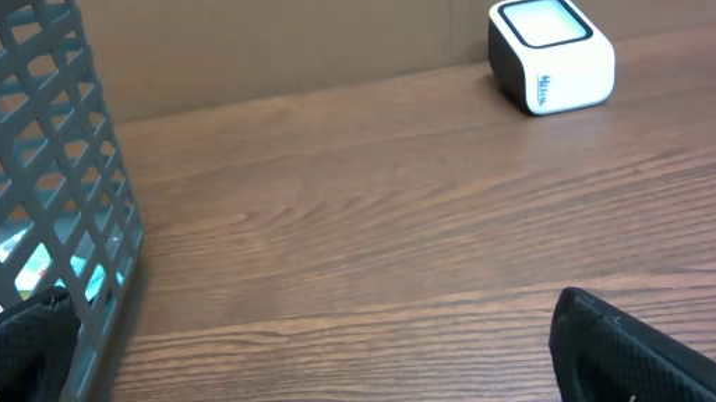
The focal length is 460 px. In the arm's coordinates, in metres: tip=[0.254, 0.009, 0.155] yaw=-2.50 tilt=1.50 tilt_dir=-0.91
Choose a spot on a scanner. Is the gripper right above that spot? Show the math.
Scanner: at (553, 53)
Going straight down, the gripper lands: below the picture
Offset right in the picture: about 0.226 m
Offset up in the picture: about 0.366 m
Picture right, in the arm's axes = (cos(yaw), sin(yaw)) = (cos(-2.50), sin(-2.50)) = (-0.801, -0.598)
Picture up, in the arm's axes = (-sin(yaw), cos(yaw)) = (0.598, -0.801)
Move = offset right * picture right + offset up * picture up = 0.226 * (-0.801, -0.598) + 0.366 * (0.598, -0.801) = (0.038, -0.428) m
Goal = tip + move = (0.254, 0.009) + (0.038, -0.428) = (0.292, -0.419) m
Distance to move = sqrt(0.038^2 + (-0.428)^2) = 0.430 m
Lined up (within 0.02 m)? 0.430 >= 0.02, so no
